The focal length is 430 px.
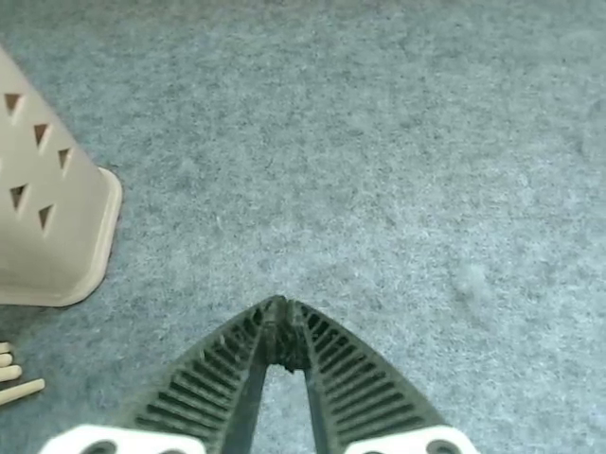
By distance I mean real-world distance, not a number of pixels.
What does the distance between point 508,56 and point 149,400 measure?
0.872ft

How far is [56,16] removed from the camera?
10.79 inches

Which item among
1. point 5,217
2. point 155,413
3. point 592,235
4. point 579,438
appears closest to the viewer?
point 155,413

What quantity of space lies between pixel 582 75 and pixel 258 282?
8.76 inches

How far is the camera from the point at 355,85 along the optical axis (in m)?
0.248

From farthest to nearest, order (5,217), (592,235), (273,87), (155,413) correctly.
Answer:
1. (273,87)
2. (592,235)
3. (5,217)
4. (155,413)

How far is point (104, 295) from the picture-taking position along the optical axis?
0.196m

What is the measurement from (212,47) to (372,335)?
0.195 metres

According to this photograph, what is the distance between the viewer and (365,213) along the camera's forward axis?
212mm

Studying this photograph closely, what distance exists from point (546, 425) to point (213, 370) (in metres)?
0.146

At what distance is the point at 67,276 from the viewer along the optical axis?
7.20 inches

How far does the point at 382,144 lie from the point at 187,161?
104 millimetres

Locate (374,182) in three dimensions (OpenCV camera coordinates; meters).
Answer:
(0.031, -0.023, 0.220)

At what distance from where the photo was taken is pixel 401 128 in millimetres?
235

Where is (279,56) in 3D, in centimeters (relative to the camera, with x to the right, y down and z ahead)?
(-2.1, -10.3, 25.8)

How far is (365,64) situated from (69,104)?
0.172 m

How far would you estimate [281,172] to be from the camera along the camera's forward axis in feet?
0.730

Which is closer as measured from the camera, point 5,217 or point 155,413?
point 155,413

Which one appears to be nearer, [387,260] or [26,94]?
[26,94]

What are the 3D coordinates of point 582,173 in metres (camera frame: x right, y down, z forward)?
(0.139, -0.028, 0.222)

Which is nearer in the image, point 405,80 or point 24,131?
point 24,131

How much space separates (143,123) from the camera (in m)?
0.237

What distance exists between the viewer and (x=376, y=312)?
191mm
